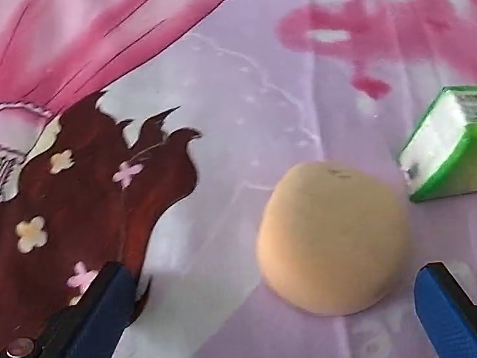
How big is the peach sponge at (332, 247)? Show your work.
True span ~ 4.8 cm
Opposite edges: (315, 314), (354, 168)
Span in pixels = sqrt((354 - 315)**2 + (314 - 168)**2) = 151 px
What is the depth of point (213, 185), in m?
0.138
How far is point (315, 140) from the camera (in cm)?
15.2
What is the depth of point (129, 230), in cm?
12.7
